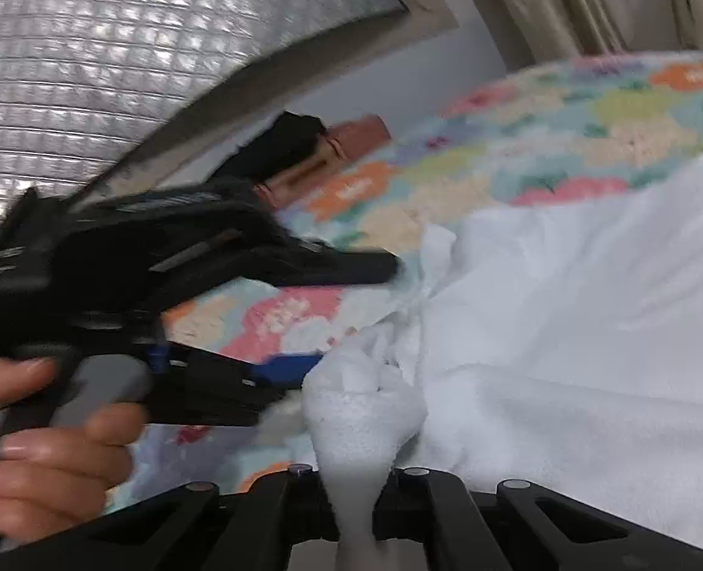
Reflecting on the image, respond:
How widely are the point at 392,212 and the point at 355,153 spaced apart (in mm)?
375

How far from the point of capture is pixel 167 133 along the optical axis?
0.925m

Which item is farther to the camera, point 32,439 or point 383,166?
point 383,166

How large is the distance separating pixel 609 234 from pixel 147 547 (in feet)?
0.984

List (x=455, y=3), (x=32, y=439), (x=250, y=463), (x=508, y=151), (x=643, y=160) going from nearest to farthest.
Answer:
(x=32, y=439)
(x=250, y=463)
(x=643, y=160)
(x=508, y=151)
(x=455, y=3)

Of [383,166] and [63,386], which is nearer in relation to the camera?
[63,386]

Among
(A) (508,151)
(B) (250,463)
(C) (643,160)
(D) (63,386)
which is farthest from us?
(A) (508,151)

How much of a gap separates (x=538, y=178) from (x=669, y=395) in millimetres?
301

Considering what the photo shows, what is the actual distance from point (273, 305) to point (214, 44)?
2.334 feet

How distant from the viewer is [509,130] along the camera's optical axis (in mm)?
583

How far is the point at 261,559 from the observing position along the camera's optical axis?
5.7cm

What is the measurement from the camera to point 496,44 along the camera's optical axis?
1.316m

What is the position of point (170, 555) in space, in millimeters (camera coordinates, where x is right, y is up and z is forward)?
(-29, -41, 57)

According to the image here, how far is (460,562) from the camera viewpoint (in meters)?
0.056

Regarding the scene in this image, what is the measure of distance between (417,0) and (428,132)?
0.731m

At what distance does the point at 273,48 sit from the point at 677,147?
82.8 centimetres

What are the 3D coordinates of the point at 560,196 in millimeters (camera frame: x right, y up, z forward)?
(184, 84, 368)

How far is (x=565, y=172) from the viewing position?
40.3 cm

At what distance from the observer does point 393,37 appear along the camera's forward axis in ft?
3.800

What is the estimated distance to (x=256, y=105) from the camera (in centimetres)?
101.1

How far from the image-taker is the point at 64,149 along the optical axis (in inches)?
31.83

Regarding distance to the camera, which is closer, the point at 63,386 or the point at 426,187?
the point at 63,386

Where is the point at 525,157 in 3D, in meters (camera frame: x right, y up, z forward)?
(0.197, 0.151, 0.480)
